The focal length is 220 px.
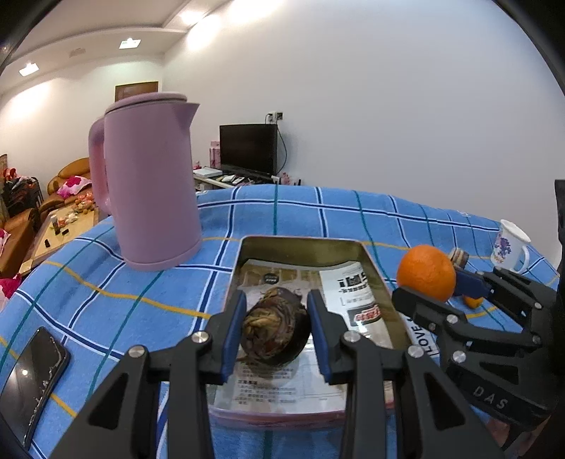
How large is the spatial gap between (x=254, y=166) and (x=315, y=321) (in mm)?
1892

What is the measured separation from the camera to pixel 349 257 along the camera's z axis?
266 millimetres

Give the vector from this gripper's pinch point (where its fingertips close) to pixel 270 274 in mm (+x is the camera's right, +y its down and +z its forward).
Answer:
(-7, 6, 130)

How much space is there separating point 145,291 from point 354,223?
1.076ft

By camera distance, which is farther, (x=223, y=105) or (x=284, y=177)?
(x=223, y=105)

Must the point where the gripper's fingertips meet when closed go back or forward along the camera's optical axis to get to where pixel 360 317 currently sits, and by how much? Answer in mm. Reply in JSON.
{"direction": "forward", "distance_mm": 72}

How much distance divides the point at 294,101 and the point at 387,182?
962 mm

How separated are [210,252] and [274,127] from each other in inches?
60.43

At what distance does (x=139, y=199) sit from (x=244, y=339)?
21.4 cm

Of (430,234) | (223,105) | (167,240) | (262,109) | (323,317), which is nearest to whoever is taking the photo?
(323,317)

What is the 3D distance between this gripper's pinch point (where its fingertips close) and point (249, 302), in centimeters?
10.1

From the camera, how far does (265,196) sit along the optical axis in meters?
0.376

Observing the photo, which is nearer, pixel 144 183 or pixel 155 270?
pixel 144 183

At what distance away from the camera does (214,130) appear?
88.46 inches

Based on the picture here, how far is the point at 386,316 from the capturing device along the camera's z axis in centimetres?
18.1

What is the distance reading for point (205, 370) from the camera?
0.063 meters

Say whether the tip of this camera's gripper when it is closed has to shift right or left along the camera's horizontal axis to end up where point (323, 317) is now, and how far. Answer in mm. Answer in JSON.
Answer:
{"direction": "right", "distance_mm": 21}

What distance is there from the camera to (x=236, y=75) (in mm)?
1729

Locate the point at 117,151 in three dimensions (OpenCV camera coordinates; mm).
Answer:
(-187, -105, 185)

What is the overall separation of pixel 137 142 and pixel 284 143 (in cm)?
167.4

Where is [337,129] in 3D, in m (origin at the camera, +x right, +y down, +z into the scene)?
(0.429, -0.792, 1.339)

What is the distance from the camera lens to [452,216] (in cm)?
36.5

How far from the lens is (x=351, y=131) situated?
127.5 centimetres

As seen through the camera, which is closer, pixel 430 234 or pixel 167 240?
pixel 167 240

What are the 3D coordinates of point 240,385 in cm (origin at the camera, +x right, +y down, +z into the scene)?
(-2.8, 11.2, 14.0)

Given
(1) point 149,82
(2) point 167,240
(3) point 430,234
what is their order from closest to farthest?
1. (2) point 167,240
2. (3) point 430,234
3. (1) point 149,82

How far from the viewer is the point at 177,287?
0.769ft
